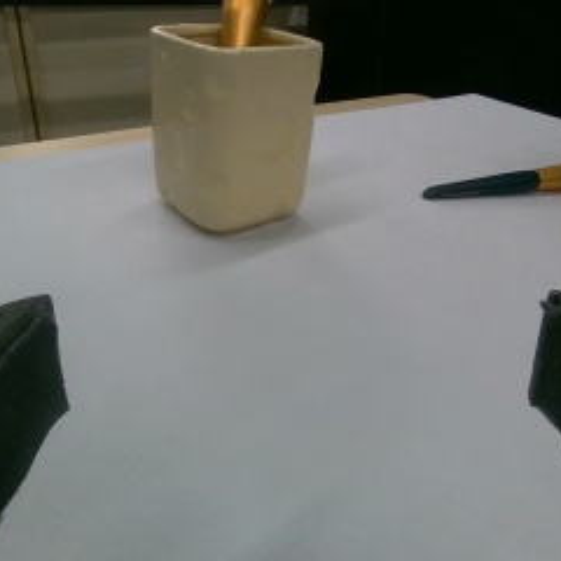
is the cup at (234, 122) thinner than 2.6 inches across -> No
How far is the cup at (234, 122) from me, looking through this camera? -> ~0.272 metres
